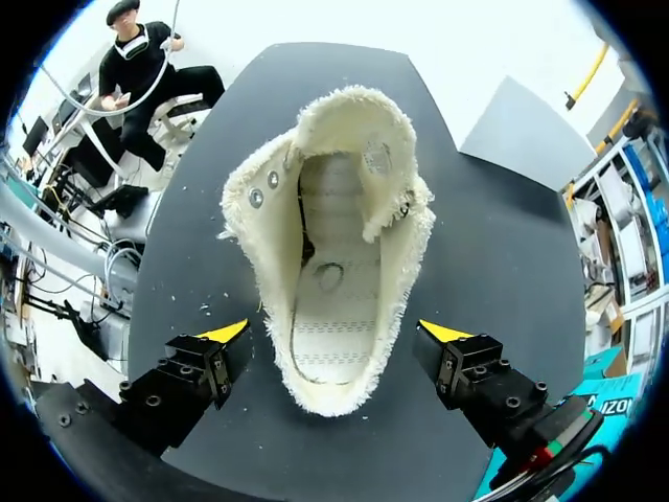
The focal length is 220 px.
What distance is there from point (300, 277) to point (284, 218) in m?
0.053

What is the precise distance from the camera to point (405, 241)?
0.345ft

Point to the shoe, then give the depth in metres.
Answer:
(335, 209), 0.197 metres

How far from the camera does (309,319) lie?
160mm

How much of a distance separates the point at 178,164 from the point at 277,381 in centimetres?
27.5

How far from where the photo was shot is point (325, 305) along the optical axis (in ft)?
0.539

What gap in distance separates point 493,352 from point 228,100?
0.419 metres

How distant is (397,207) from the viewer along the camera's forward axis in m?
0.102

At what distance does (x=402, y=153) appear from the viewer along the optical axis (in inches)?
3.52

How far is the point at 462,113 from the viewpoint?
0.743 feet

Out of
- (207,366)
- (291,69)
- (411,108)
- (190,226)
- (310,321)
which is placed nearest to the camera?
(207,366)

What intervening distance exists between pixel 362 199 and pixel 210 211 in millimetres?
152

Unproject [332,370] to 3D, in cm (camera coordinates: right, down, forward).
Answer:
(-0.2, 9.1, 14.6)

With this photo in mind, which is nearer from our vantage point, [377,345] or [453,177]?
[377,345]

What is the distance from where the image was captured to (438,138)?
25.9cm

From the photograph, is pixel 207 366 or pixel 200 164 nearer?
pixel 207 366

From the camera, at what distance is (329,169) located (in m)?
0.213

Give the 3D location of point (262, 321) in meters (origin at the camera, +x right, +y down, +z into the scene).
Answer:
(-0.059, 0.059, 0.165)
